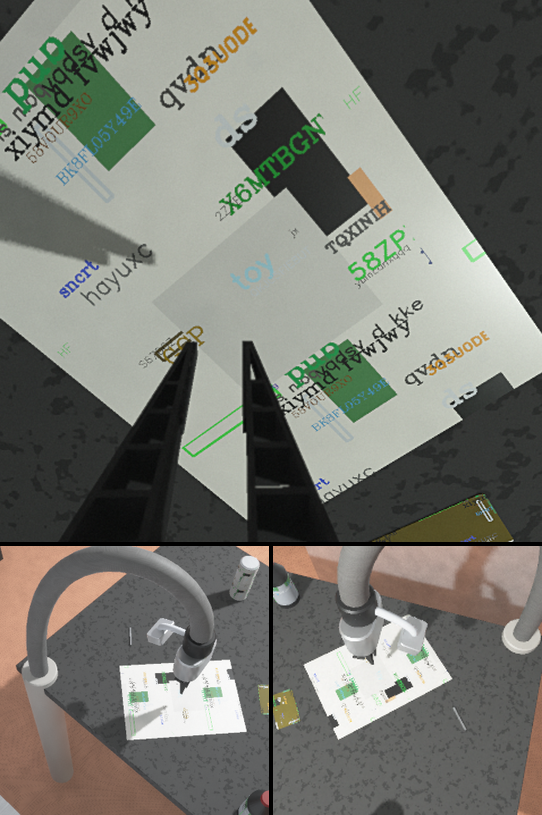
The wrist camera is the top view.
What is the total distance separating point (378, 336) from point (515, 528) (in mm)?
182

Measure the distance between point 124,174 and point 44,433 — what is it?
0.539 ft

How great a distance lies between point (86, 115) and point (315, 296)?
137mm

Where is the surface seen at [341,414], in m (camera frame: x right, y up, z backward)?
(0.041, -0.083, -0.243)

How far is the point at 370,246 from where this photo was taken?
0.206 m

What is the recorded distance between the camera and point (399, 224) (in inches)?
7.99

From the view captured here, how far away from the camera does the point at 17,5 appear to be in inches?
6.28

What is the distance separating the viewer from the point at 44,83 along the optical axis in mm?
170

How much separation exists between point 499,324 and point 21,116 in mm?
254

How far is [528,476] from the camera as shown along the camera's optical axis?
0.881 ft

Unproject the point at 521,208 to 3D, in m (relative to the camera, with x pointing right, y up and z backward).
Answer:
(0.119, 0.030, -0.204)

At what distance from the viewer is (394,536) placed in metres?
0.281

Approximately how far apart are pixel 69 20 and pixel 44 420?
0.208m

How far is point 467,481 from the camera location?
10.53 inches

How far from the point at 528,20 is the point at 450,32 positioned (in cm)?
3.1

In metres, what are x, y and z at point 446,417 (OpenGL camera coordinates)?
(0.101, -0.085, -0.247)

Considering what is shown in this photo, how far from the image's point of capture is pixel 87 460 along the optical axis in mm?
246

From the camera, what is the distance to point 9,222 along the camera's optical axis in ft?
0.624
